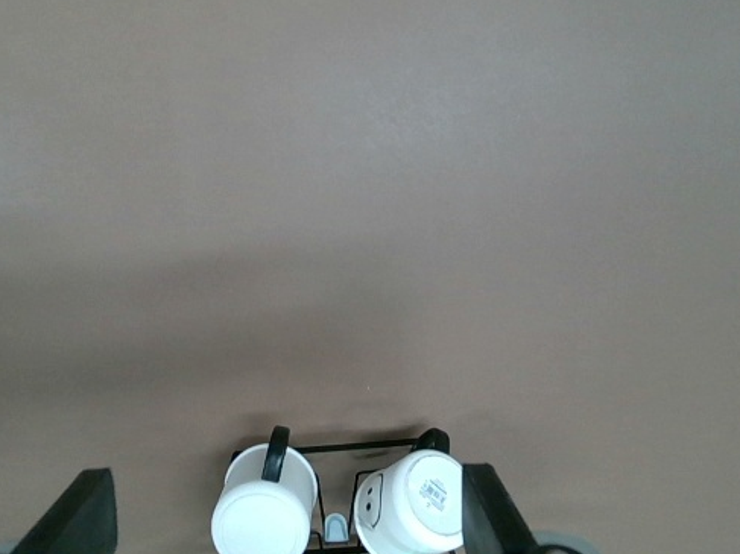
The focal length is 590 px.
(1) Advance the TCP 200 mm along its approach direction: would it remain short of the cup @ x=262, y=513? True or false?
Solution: True
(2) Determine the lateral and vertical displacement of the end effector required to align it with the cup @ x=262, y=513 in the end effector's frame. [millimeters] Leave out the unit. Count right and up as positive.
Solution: (-41, -183)
